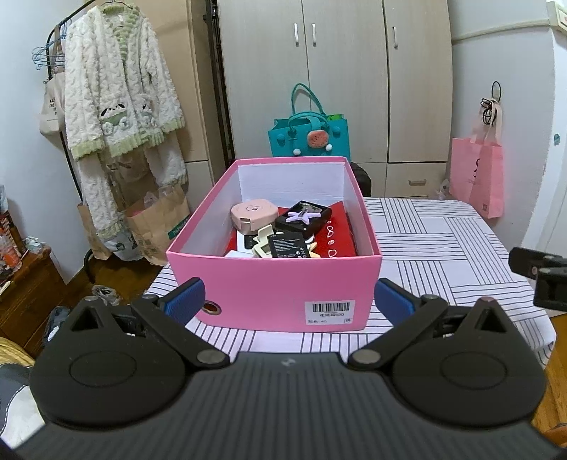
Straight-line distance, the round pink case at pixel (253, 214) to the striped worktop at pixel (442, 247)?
31.6 cm
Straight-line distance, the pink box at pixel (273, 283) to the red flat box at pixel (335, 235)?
17.8 cm
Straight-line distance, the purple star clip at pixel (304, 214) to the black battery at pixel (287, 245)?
7.5 cm
